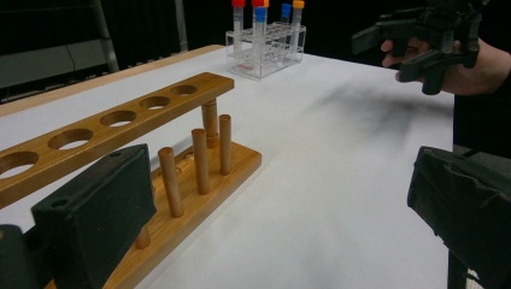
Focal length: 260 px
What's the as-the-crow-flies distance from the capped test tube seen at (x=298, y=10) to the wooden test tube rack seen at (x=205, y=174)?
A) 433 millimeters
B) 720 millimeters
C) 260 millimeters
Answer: A
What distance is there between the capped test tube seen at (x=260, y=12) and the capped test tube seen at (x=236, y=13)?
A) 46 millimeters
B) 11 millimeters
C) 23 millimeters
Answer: A
